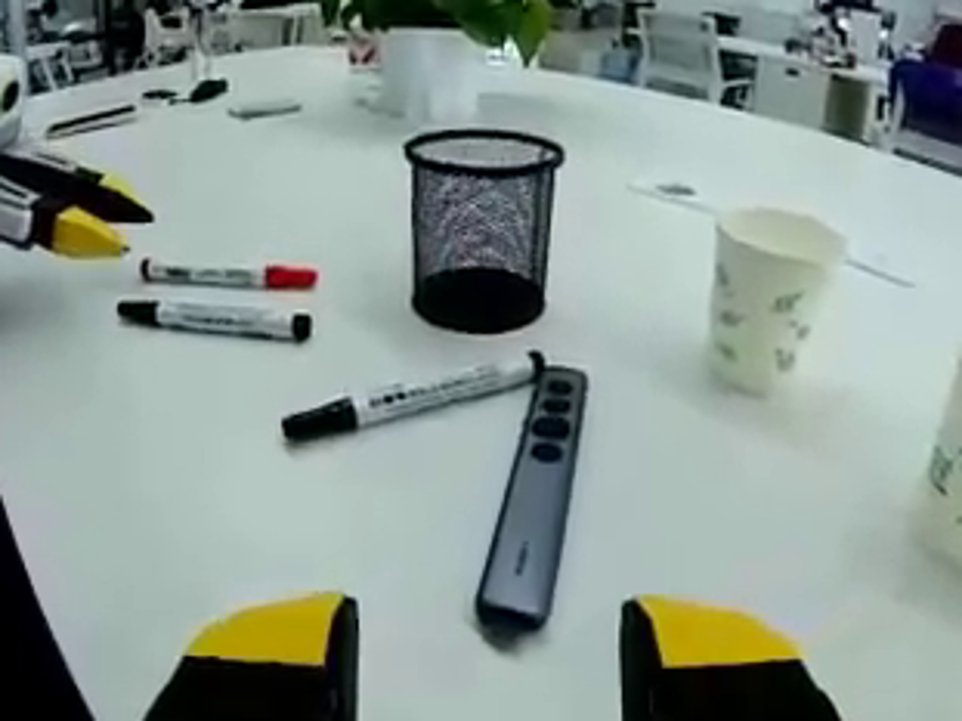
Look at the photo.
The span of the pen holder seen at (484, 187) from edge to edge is 7.6 centimetres.
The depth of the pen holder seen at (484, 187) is 33.3 centimetres.
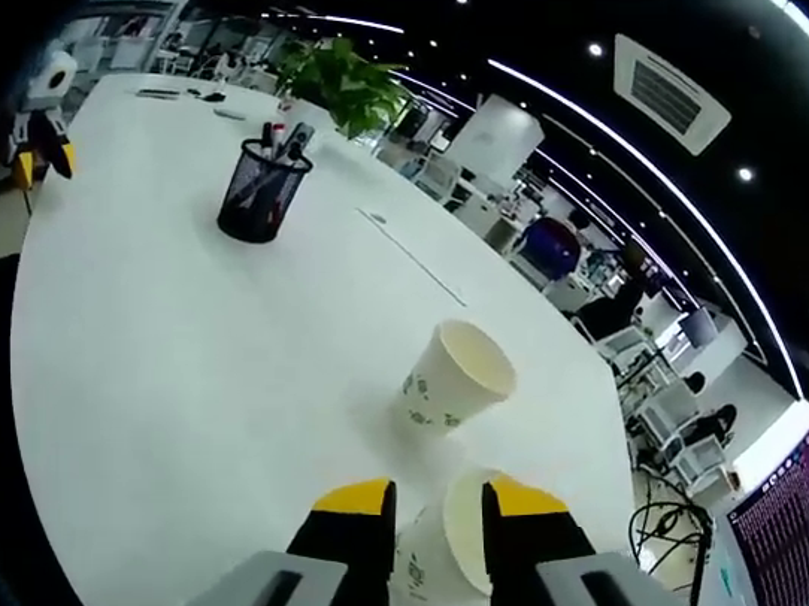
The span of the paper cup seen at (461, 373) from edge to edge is 6.1 centimetres.
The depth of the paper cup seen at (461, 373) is 20.2 centimetres.
